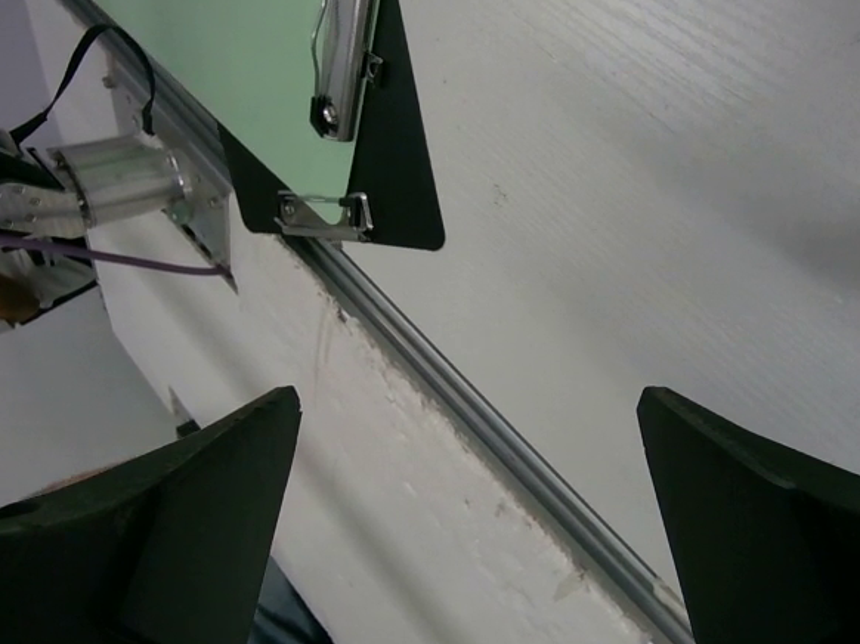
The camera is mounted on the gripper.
One statement says the metal clip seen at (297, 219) is right of the image centre; another says it is left. Which should be rejected, the first or the second? Answer in JSON.
=> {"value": "the first"}
Would the metal clip survive a crop that discards the right half of the image? Answer in JSON.
=> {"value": "yes"}
